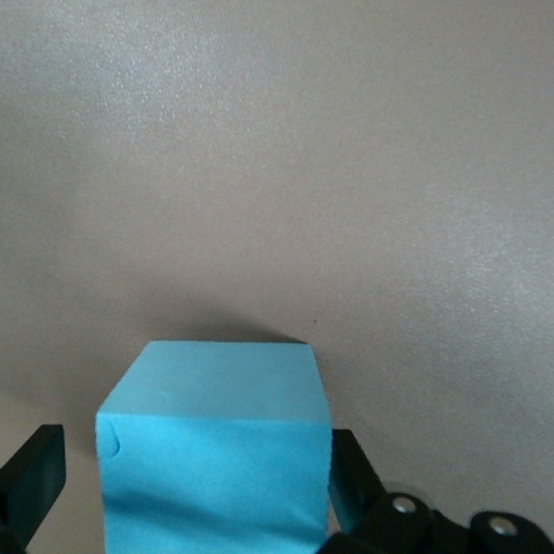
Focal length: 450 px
Q1. fingers to the light blue block @ 215,429 how far
A) 4.7 in
B) 2.2 in
A1. B)

